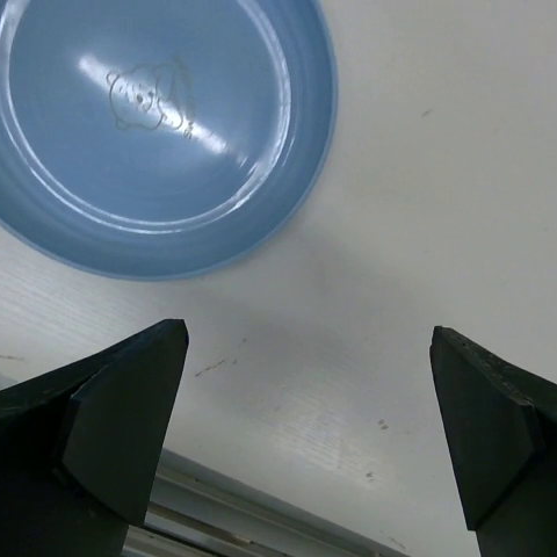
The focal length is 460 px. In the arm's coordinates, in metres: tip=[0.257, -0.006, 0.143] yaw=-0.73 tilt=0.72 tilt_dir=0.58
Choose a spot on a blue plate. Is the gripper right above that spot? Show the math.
Blue plate: at (144, 128)
Going straight down, the gripper lands at: (264, 268)
Offset right in the image ≈ -0.065 m
Offset up in the image ≈ 0.080 m
Image right, in the arm's axes = (cos(yaw), sin(yaw)) = (cos(-0.73), sin(-0.73)) = (0.745, -0.667)
Image up, in the arm's axes = (-sin(yaw), cos(yaw)) = (0.667, 0.745)
Move = offset right * image right + offset up * image up = -0.065 * (0.745, -0.667) + 0.080 * (0.667, 0.745) = (0.005, 0.103) m
Target = tip + move = (0.257, -0.006) + (0.005, 0.103) = (0.262, 0.097) m
Length of the move = sqrt(0.005^2 + 0.103^2) = 0.103 m
Lined up (within 0.02 m)? 0.103 >= 0.02, so no
